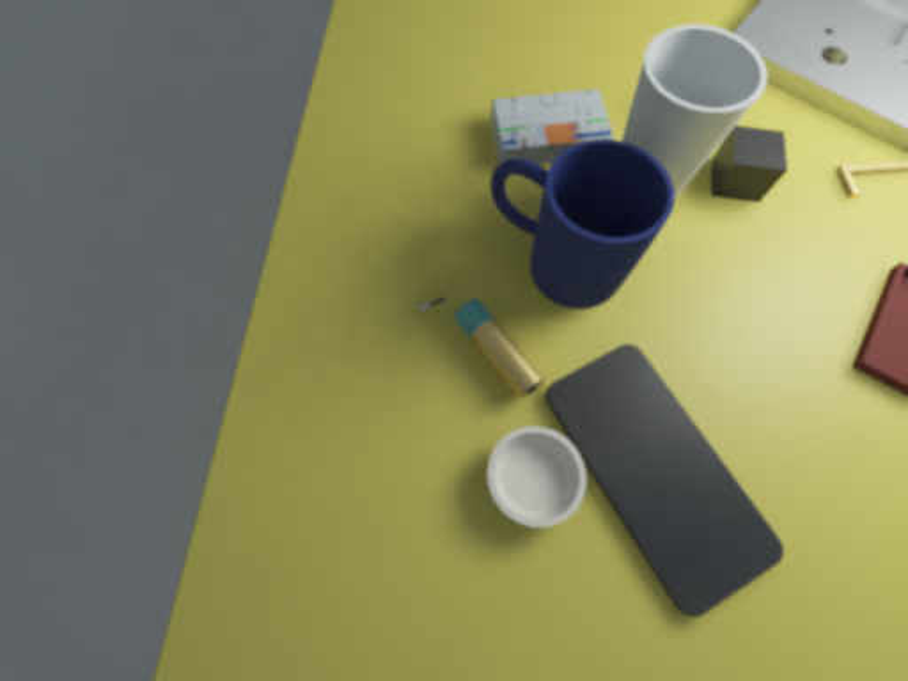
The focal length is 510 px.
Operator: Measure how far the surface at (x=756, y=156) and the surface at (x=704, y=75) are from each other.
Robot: roughly 77 mm
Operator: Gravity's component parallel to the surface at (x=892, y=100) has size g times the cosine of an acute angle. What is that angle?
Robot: roughly 90°
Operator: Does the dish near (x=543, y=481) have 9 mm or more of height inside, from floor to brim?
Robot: yes
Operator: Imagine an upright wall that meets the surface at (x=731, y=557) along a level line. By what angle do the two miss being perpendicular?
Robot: roughly 0°
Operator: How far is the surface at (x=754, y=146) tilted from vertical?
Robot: roughly 90°
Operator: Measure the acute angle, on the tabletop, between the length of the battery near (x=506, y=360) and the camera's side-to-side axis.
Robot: roughly 54°
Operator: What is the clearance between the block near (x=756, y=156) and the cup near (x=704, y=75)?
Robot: roughly 28 mm
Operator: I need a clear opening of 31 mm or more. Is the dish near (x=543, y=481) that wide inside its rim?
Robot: yes
